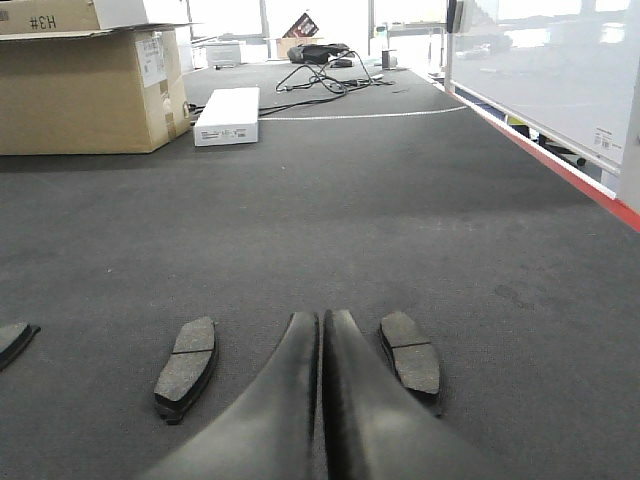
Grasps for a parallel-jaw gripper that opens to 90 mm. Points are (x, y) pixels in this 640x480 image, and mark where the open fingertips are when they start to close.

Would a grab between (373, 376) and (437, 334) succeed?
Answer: Yes

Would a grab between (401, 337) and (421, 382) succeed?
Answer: No

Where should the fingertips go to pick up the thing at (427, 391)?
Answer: [[376, 362], [444, 354]]

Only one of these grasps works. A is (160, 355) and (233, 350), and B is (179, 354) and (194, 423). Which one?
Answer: A

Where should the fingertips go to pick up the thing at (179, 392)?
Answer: [[159, 365], [228, 362]]

